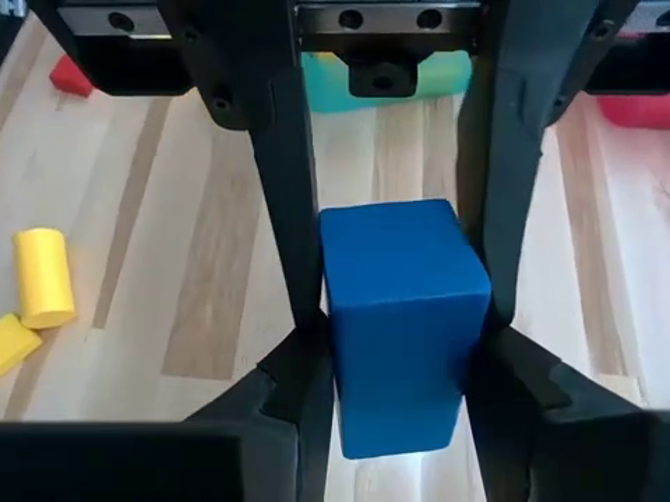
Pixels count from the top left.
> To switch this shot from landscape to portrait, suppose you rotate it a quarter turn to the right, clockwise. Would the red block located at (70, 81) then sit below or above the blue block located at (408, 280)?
Above.
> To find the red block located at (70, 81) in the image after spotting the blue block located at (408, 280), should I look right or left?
Left.
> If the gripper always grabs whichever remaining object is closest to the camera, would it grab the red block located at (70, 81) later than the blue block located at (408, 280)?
Yes.
